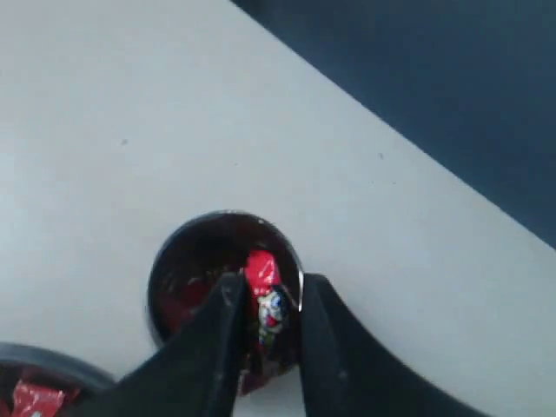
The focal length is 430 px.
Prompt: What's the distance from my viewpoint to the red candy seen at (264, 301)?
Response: 10.0 centimetres

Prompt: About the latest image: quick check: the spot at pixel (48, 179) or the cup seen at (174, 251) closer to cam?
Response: The cup seen at (174, 251)

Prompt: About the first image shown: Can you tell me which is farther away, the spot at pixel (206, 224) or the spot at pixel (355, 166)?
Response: The spot at pixel (355, 166)

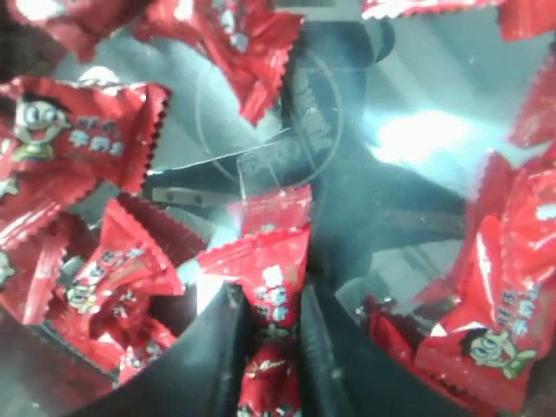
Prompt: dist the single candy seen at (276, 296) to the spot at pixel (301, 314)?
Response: 0.7 centimetres

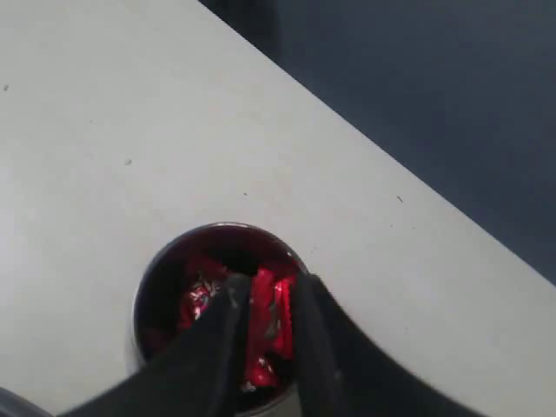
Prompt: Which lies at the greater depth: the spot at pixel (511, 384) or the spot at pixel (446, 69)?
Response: The spot at pixel (446, 69)

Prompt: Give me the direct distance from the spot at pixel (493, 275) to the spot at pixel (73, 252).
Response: 24.7 centimetres

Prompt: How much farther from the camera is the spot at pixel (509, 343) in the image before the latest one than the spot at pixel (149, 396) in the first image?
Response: 4.5 centimetres

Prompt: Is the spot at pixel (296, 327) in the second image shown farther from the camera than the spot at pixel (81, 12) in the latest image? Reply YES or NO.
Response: NO

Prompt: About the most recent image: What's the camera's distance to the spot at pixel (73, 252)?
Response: 22.0 centimetres

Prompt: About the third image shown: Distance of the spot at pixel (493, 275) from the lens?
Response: 27.2 centimetres

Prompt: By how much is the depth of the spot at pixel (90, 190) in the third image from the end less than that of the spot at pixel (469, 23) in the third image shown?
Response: 25.9 centimetres

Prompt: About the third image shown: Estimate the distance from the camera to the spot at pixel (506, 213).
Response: 61.1 centimetres

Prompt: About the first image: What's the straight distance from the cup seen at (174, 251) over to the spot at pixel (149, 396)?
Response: 12.8 centimetres

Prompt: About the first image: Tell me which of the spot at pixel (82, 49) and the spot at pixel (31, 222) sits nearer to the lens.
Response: The spot at pixel (31, 222)

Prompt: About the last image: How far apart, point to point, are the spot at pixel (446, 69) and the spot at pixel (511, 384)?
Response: 42.7 centimetres

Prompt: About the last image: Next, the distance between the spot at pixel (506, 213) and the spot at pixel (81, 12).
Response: 57.7 centimetres

